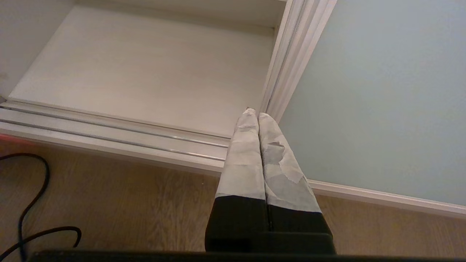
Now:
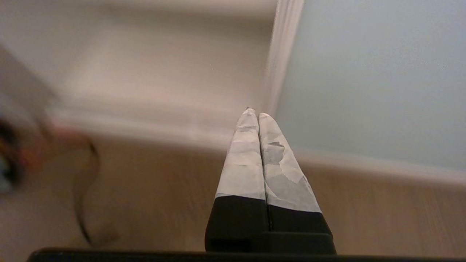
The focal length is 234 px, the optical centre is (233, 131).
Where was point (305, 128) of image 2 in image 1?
[309, 154]
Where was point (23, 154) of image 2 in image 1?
out of view
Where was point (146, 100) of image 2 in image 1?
[113, 103]
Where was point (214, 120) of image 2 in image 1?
[196, 131]
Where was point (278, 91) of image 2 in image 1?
[279, 115]
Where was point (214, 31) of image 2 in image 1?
[199, 20]
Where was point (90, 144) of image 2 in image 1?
[42, 156]
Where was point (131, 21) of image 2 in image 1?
[99, 3]
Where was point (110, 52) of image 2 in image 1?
[70, 41]
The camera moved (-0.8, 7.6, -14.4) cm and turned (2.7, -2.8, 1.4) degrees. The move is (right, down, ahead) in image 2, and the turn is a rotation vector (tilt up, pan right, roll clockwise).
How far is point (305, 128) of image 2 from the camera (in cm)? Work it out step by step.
Same point in image 1: (309, 154)
Lens distortion: small
Corrected for the turn = (309, 154) rotated by (-2.7, 2.8, -1.4) degrees = (323, 164)
Disparity in y = 164 - 128 = 36 px
Pixels from centre = 164 - 131 = 33 px
Depth = (focal length · move down - pixels from centre · move ahead) / disparity = (234 · 7.6 - 33 · (-14.4)) / 36 = (1778.4 - (-475.2)) / 36 = 2253.6 / 36 = 62.6 cm
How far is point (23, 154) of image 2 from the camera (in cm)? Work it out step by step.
Same point in image 1: out of view, so can't triangulate
Depth ≈ 86.1 cm
